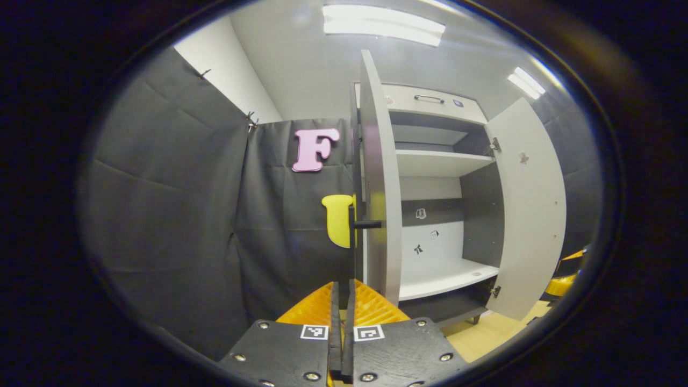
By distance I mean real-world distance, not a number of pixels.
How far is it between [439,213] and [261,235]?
0.473 meters

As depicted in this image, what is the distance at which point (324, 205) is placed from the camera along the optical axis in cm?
47.1

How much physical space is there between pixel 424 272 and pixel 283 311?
431 millimetres

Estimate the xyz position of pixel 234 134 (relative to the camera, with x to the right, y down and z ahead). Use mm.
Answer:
(-339, -220, 427)

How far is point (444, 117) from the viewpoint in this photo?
244 millimetres

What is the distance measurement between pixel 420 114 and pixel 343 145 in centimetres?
29.5

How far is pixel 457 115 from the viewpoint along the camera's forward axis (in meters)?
0.232

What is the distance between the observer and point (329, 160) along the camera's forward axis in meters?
0.499

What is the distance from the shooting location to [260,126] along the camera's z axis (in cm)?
51.3

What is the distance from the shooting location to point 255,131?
1.649ft

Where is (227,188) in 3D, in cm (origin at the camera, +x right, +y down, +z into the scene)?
(-31.2, -2.4, 39.1)

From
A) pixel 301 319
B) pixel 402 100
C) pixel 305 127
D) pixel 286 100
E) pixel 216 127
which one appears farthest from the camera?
pixel 286 100

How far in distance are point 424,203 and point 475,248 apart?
18.7cm

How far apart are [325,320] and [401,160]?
26.2 centimetres

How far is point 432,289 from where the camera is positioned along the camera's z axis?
23.0 centimetres

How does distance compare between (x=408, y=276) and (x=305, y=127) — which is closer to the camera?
(x=408, y=276)

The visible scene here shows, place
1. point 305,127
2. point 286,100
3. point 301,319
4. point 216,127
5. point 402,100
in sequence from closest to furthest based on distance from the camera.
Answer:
point 301,319 → point 402,100 → point 216,127 → point 305,127 → point 286,100

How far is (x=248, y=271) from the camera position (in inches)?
15.81

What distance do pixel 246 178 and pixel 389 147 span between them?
47.2 cm

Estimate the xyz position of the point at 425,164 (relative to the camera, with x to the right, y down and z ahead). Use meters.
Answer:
(0.150, -0.066, 0.280)

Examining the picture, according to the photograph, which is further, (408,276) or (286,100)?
(286,100)

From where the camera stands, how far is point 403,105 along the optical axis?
24.9 centimetres
